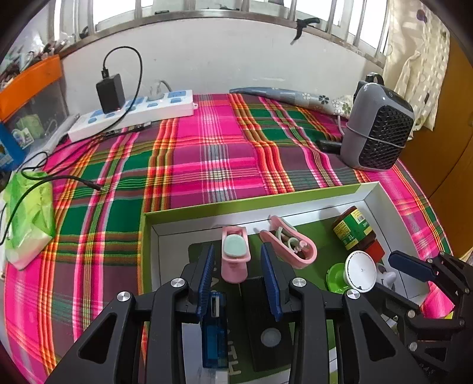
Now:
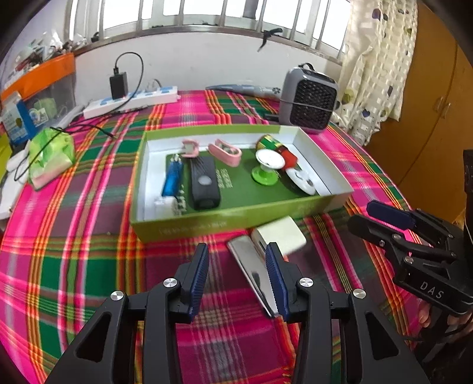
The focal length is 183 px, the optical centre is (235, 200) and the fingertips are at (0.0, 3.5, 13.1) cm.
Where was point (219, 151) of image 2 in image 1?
[280, 247]
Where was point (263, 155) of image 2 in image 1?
[354, 270]
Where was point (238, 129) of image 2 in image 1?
[301, 197]
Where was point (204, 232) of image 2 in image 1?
out of view
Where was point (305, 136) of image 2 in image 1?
[384, 195]
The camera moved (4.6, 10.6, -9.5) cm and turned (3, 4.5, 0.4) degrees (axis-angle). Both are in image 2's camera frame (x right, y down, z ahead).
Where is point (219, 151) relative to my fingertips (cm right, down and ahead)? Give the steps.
In image 1: (280, 247)
Lens distortion: small
With the camera's turn undone = (280, 247) rotated by (-3, -4.5, -0.4) degrees = (266, 256)
Parallax in y = 256 - 151 = 105 px
Pixels from centre = 256 - 200 = 56 px
Depth = (focal length × move down - pixels from centre × move ahead) / parallax = (183 × 10.6 - 56 × (-9.5)) / 105 = (1939.8 - (-532)) / 105 = 2471.8 / 105 = 23.5 cm
Right of the camera ≈ -2.1 cm
Down from the camera ≈ -6.6 cm
From the fingertips = (right, down, depth) - fingertips = (-2.1, -6.6, 23.5) - (0.0, 3.5, 13.1) = (-2.1, -10.1, 10.4) cm
Between the fingers? no
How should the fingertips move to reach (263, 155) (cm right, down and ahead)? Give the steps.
In image 1: (354, 270)
Lens distortion: too large to triangulate
Estimated depth ≈ 20.4 cm
Right of the camera ≈ 3.2 cm
Down from the camera ≈ -5.2 cm
From the fingertips = (right, down, depth) - fingertips = (3.2, -5.2, 20.4) - (0.0, 3.5, 13.1) = (3.2, -8.7, 7.3) cm
Between the fingers? no
